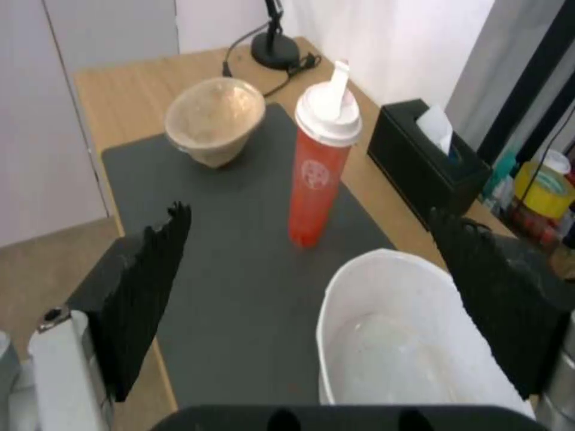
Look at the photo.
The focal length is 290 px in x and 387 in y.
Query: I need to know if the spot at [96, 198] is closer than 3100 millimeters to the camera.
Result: yes
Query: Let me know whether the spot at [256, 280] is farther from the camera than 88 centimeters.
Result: no
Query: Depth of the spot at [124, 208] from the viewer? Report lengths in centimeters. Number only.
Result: 46.2
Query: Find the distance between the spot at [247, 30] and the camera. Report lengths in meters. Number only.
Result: 1.177
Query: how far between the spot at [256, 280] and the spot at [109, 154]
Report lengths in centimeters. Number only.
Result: 32.6
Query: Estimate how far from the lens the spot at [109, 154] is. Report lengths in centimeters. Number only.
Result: 52.0
